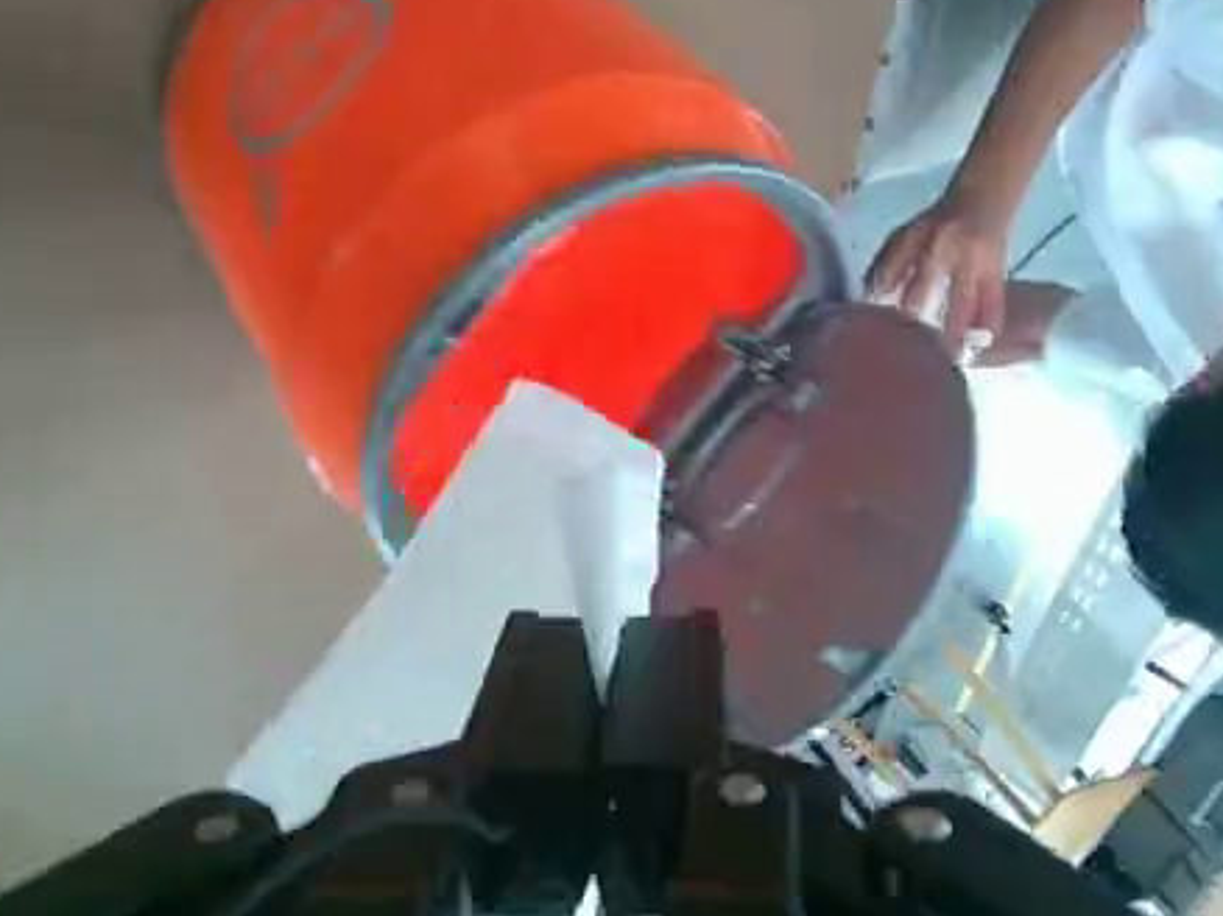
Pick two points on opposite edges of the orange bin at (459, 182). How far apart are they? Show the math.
Physical size: about 16.1 cm
Opposite edges: (228, 290), (691, 61)
Apparent size = sqrt((691 - 228)^2 + (290 - 61)^2) = 517 px
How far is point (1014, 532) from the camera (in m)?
3.02
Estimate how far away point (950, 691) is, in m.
3.18
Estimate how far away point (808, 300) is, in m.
0.35
